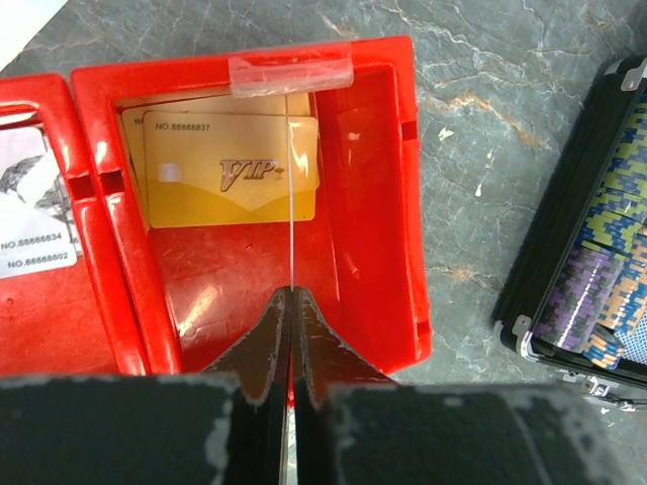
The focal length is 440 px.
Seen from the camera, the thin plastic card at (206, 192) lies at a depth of 21 cm.
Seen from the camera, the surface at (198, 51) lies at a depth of 21 cm.
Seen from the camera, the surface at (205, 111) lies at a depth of 20 cm.
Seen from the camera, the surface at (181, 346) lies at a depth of 24 cm.
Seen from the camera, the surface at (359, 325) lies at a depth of 25 cm.
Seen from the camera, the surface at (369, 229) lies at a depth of 22 cm.
